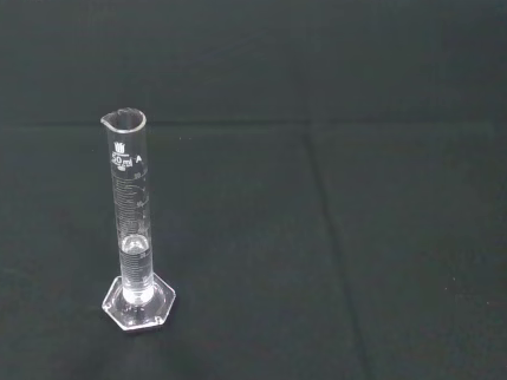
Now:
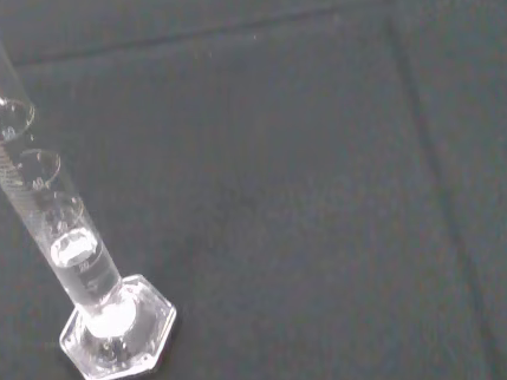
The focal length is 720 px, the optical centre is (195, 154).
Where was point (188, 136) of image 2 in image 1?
[177, 190]
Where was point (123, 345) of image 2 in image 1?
[143, 310]
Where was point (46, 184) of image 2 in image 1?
[142, 205]
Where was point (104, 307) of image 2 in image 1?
[144, 284]
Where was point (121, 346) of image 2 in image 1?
[141, 310]
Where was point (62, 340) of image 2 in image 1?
[104, 303]
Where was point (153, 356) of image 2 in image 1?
[162, 318]
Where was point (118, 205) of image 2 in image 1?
hidden
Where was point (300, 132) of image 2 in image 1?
[250, 197]
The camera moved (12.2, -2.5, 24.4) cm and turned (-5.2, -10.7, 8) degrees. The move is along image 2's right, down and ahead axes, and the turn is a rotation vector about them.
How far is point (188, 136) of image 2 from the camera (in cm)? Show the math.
In image 1: (177, 190)
Lens distortion: small
With the camera's turn undone = (177, 190) rotated by (5.2, 10.7, -8) degrees = (313, 117)
Shift in x = 313 − 188 = 125 px
Pixels from centre = 313 − 195 = 118 px
Depth = (focal length × move right − pixels from centre × move ahead) / shift = (720 × 12.2 − 118 × 24.4) / 125 = (8784 − 2879.2) / 125 = 5904.8 / 125 = 47.2 cm
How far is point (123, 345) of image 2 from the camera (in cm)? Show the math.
In image 1: (143, 310)
Lens distortion: small
With the camera's turn undone = (143, 310) rotated by (5.2, 10.7, -8) degrees = (295, 240)
Shift in x = 295 − 123 = 172 px
Pixels from centre = 295 − 195 = 100 px
Depth = (focal length × move right − pixels from centre × move ahead) / shift = (720 × 12.2 − 100 × 24.4) / 172 = (8784 − 2440) / 172 = 6344 / 172 = 36.9 cm
